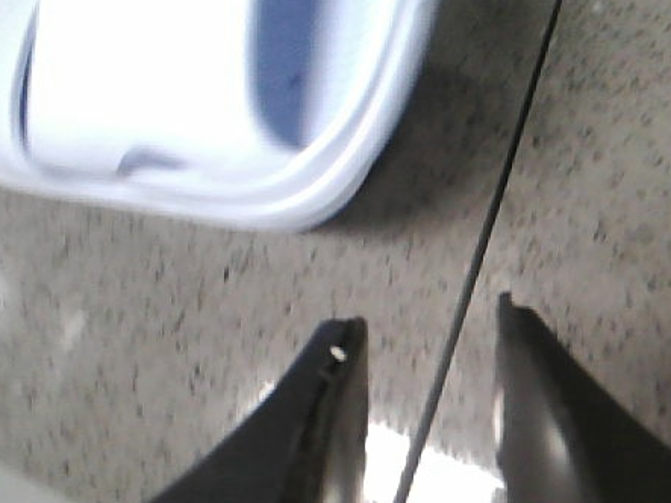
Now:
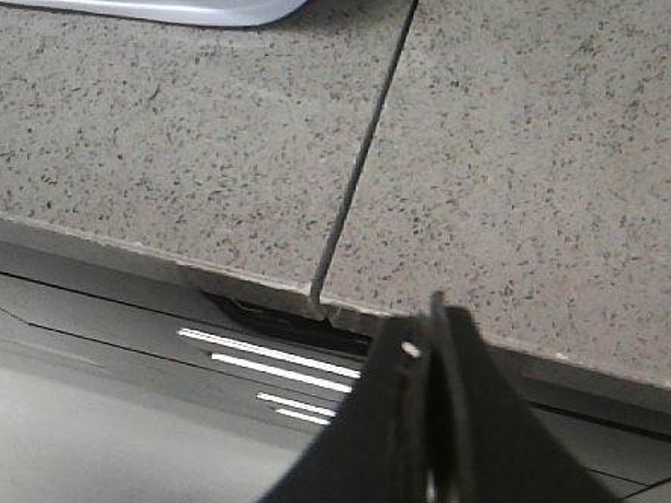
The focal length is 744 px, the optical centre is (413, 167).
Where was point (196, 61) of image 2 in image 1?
[225, 276]
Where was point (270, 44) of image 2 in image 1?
[311, 254]
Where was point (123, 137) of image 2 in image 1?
[140, 388]
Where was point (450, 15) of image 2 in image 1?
[549, 215]
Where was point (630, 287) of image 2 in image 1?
out of view
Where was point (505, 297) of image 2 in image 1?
out of view
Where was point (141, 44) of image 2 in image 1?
[167, 247]
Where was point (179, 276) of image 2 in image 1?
out of view
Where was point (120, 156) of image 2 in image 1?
[136, 418]
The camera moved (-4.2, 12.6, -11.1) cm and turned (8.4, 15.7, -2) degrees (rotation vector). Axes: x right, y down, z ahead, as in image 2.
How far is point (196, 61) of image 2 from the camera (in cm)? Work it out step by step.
Match in image 1: (225, 276)
Lens distortion: small
With the camera's turn undone = (225, 276) rotated by (-8.4, -15.7, 2) degrees = (-33, 400)
Disparity in y = 400 - 61 = 339 px
Pixels from centre = 400 - 167 = 233 px
Depth = (focal length · move down - pixels from centre · move ahead) / disparity = (744 · 12.6 - 233 · (-11.1)) / 339 = (9374.4 - (-2586.3)) / 339 = 11960.7 / 339 = 35.3 cm
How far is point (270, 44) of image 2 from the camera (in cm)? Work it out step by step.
Match in image 1: (311, 254)
Lens distortion: small
With the camera's turn undone = (311, 254) rotated by (-8.4, -15.7, 2) degrees = (77, 372)
Disparity in y = 372 - 44 = 328 px
Pixels from centre = 372 - 167 = 205 px
Depth = (focal length · move down - pixels from centre · move ahead) / disparity = (744 · 12.6 - 205 · (-11.1)) / 328 = (9374.4 - (-2275.5)) / 328 = 11649.9 / 328 = 35.5 cm
